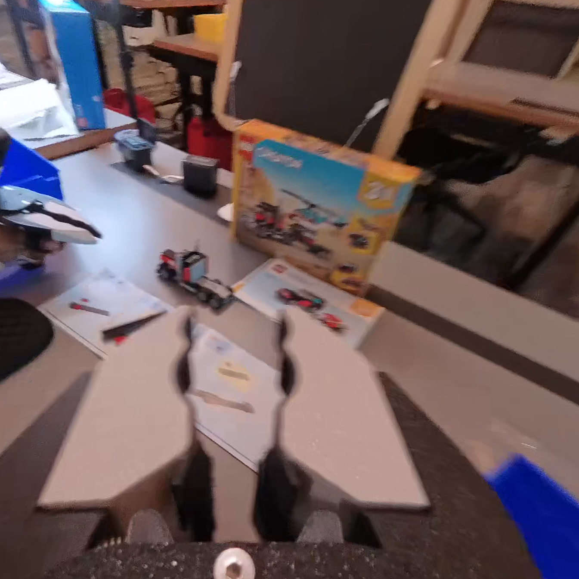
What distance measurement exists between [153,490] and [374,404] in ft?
0.18

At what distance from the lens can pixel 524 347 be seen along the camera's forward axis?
1.839 feet

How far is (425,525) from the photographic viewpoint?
5.9cm

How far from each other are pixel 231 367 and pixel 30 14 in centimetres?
476.9

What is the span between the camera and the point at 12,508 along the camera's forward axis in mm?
50

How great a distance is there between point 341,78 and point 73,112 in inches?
26.60

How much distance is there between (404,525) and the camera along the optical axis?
0.193 feet

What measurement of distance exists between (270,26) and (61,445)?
0.67 metres

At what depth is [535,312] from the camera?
629 millimetres

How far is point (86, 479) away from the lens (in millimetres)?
57

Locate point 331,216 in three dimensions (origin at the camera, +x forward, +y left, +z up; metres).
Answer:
(0.530, -0.053, 0.098)

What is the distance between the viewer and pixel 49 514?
5.1 cm

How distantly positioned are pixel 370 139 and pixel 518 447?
1.472ft

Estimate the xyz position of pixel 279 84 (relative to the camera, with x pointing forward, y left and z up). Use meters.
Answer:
(0.600, 0.026, 0.318)

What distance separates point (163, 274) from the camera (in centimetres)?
53.8

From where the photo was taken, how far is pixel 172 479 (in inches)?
2.46

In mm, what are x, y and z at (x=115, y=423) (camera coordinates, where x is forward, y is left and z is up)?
(70, 39, -30)
